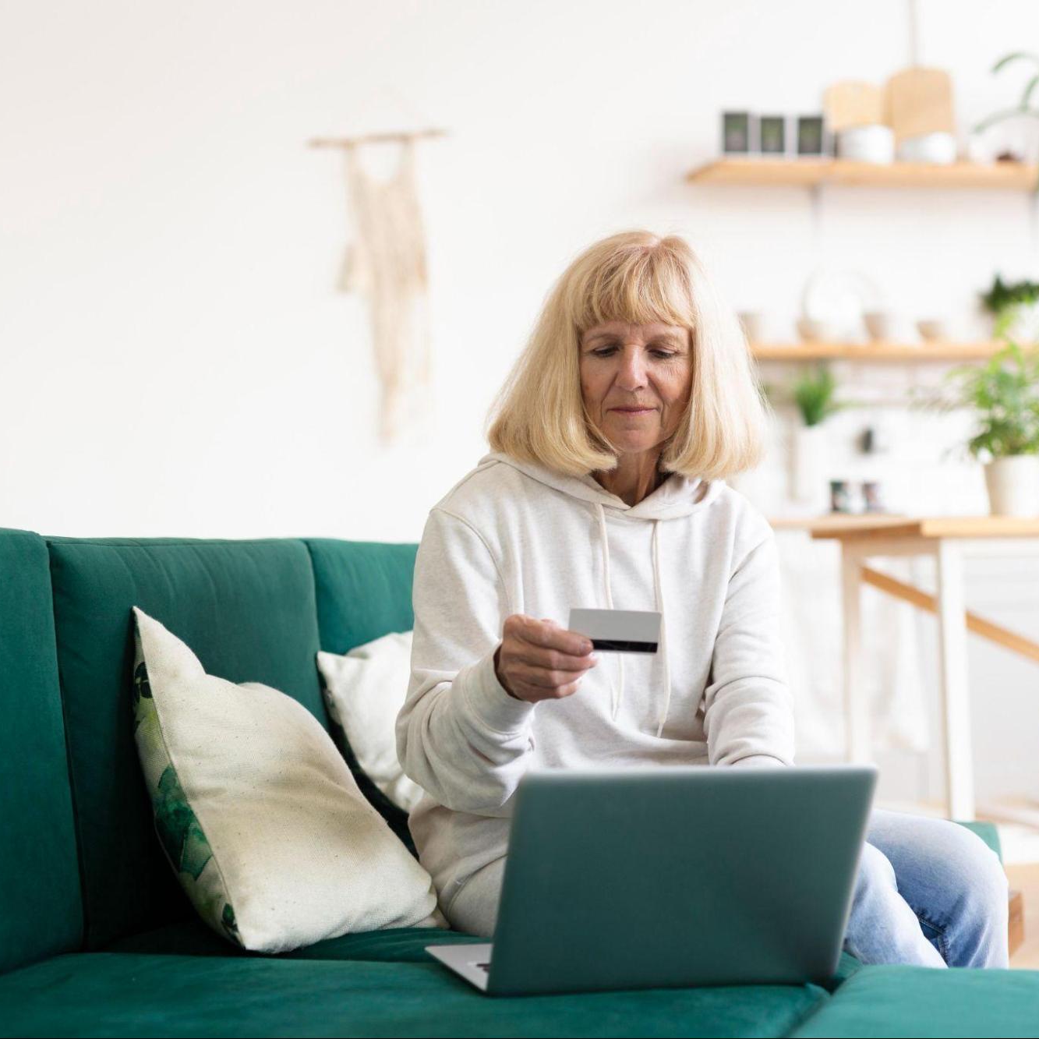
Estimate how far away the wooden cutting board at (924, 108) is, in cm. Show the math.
Edges: (915, 65), (915, 137)
Physical size: about 20.8 cm
Size in the image = 137 - 65 = 72 px
Focal length: about 1580 px
Distance from the camera = focal length * physical size / size in the image = 1580 * 20.8 / 72 = 456.4 cm
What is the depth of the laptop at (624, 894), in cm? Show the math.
Edges: (429, 947), (846, 927)
Physical size: about 33.0 cm
Size in the image = sqrt((846 - 429)^2 + (947 - 927)^2) = 417 px
Distance from the camera = focal length * physical size / size in the image = 1580 * 33.0 / 417 = 125.0 cm
